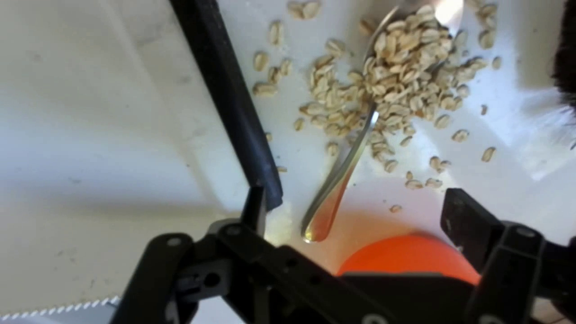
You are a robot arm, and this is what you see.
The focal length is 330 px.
**Pixel (494, 220) or the metal spoon at pixel (335, 191): which one is farther away from the camera?**
The metal spoon at pixel (335, 191), it's more distant.

**checking depth order, pixel (513, 123) or pixel (109, 35) nearer the camera?**
Going with pixel (109, 35).

**Please compare pixel (114, 269) and pixel (498, 292) and say which is nearer to the camera.**
Pixel (498, 292) is closer.

**quick q: pixel (299, 101) under 33 cm from the cam? True or false?**
true

